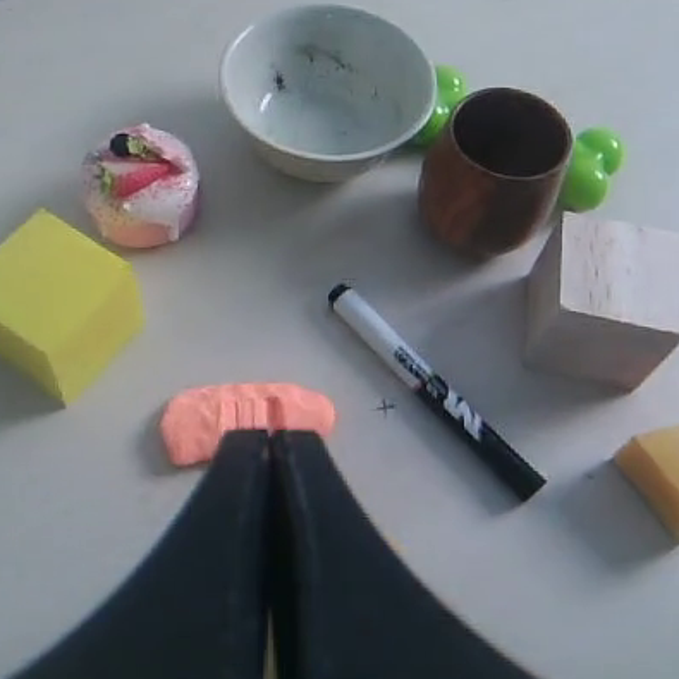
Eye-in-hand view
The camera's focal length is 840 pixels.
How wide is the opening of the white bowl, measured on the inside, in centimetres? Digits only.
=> 12
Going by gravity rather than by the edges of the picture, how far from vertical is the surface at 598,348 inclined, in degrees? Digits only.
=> 0
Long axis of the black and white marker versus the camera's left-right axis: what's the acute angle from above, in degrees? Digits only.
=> 48
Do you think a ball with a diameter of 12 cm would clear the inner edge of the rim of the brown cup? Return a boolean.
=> false
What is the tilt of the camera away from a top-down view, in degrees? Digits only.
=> 29
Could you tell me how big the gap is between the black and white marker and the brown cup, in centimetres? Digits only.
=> 6
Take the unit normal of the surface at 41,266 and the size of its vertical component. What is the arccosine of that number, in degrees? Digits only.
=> 0
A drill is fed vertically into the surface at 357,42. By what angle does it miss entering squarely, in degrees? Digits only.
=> 68
